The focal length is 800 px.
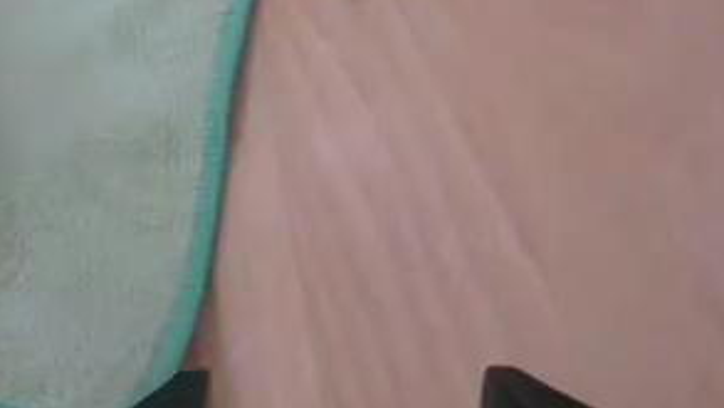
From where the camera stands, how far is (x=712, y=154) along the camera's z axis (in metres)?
0.151

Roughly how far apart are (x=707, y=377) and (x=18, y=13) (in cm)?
20.8

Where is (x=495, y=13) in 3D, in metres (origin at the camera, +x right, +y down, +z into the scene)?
(0.028, -0.040, 0.178)

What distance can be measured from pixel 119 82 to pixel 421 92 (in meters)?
0.085

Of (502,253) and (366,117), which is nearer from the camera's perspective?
(502,253)

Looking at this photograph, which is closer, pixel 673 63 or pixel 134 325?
pixel 673 63

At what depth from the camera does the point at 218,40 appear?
0.667 ft

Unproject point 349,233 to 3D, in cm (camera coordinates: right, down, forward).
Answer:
(-0.3, 0.6, 17.0)

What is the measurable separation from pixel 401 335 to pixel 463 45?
0.064 metres

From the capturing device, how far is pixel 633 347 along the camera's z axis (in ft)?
0.468

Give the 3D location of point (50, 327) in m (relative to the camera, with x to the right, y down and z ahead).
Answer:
(-0.077, 0.030, 0.189)

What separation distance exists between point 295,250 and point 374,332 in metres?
0.027

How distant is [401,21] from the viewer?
0.186 metres

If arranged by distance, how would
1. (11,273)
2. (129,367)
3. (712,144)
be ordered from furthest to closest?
1. (11,273)
2. (129,367)
3. (712,144)

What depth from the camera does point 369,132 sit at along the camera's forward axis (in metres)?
0.178

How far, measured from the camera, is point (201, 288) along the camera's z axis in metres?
0.178

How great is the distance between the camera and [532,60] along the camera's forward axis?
170 millimetres

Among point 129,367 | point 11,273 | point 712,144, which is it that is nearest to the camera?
point 712,144

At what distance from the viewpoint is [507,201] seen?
16.1 cm

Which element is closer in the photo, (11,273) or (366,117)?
(366,117)

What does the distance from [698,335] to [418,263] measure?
0.052m

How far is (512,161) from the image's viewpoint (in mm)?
164
